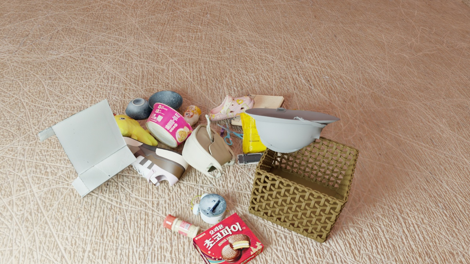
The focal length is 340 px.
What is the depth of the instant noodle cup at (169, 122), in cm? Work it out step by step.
Edges: (153, 105), (190, 133)
Physical span parallel to the image plane: about 16.7 cm
Span in pixels = sqrt((190 - 153)^2 + (133 - 105)^2) = 46 px
Distance = focal length * physical span / span in pixels = 340 * 16.7 / 46 = 123.4 cm
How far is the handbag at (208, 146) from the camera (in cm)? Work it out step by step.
Edges: (196, 126), (233, 164)
Physical span parallel to the image plane: about 17.4 cm
Span in pixels = sqrt((233 - 196)^2 + (164 - 126)^2) = 53 px
Distance = focal length * physical span / span in pixels = 340 * 17.4 / 53 = 111.6 cm
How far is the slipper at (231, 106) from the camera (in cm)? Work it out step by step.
Edges: (210, 111), (254, 102)
Physical span parallel to the image plane: about 18.0 cm
Span in pixels = sqrt((254 - 210)^2 + (111 - 102)^2) = 45 px
Distance = focal length * physical span / span in pixels = 340 * 18.0 / 45 = 136.0 cm
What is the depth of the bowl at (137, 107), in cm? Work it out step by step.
Edges: (125, 109), (152, 109)
Physical span parallel to the image plane: about 10.7 cm
Span in pixels = 152 - 125 = 27 px
Distance = focal length * physical span / span in pixels = 340 * 10.7 / 27 = 134.7 cm
